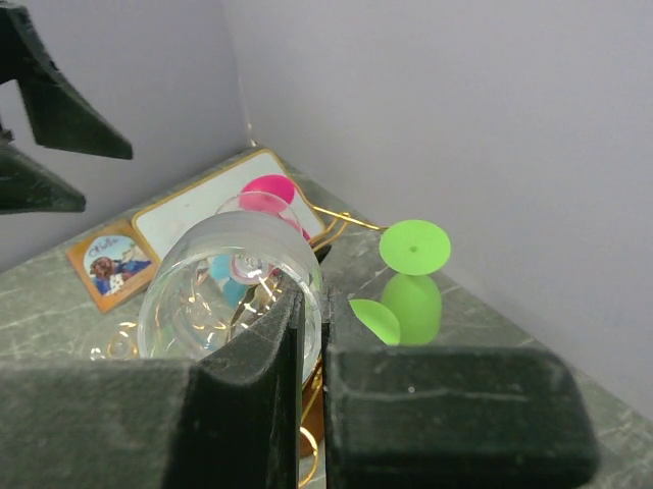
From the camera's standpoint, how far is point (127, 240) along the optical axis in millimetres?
814

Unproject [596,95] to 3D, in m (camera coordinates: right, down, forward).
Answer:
(0.275, -0.154, 0.417)

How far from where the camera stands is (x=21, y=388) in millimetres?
33

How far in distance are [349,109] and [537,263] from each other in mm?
409

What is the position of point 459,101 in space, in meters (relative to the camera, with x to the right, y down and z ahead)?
(0.172, -0.193, 0.548)

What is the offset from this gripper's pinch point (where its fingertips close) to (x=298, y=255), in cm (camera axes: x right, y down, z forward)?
(-1.1, -1.2, 0.7)

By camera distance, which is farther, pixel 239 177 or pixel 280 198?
pixel 239 177

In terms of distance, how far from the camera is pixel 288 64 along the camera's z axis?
31.00 inches

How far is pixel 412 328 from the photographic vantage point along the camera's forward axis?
1.628 feet

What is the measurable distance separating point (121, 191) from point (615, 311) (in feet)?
3.111

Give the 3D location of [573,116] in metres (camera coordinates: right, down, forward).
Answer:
(0.269, -0.140, 0.445)

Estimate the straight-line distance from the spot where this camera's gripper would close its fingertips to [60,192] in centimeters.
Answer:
20.3

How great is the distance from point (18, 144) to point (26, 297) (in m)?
0.280

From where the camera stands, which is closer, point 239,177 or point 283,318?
point 283,318

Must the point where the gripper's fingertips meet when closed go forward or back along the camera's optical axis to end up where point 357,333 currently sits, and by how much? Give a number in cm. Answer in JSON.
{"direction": "back", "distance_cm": 5.6}

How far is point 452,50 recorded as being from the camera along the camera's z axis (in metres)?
0.514

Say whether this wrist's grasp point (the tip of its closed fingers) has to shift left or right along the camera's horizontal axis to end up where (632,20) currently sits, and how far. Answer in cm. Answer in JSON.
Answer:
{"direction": "right", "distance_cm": 27.8}

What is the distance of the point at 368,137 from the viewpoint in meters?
0.728

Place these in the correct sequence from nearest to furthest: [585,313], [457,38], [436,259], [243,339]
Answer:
[243,339], [436,259], [457,38], [585,313]

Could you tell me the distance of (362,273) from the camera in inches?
30.27

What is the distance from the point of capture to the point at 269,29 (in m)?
0.767

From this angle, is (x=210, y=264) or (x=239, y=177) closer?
(x=210, y=264)

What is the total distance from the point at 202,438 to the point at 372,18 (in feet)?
2.112

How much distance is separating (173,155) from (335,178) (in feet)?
1.267

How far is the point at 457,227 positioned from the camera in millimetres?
680

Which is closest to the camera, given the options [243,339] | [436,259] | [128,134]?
[243,339]

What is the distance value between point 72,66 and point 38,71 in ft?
1.661
